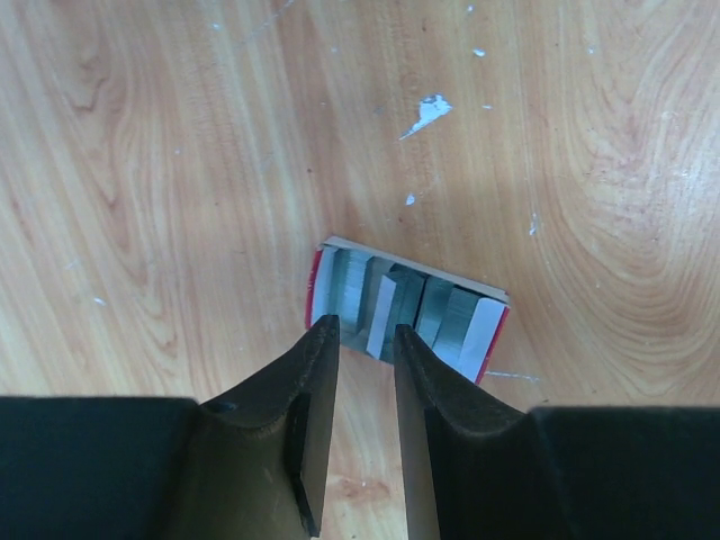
[request] What depth would a depth sensor at the camera report for pixel (223, 263)? [meters]
[reply] 0.186 metres
[request] For pixel (377, 343) and pixel (97, 358), which is farther from the camera?
[reply] pixel (97, 358)
[request] depth from camera for pixel (294, 179)
[meters]
[reply] 0.160 metres
[request] How far is pixel (289, 339) away from pixel (97, 358)? [meters]
[reply] 0.131 metres
[request] What's the range from the camera to pixel (133, 110)? [meters]
[reply] 0.174 metres
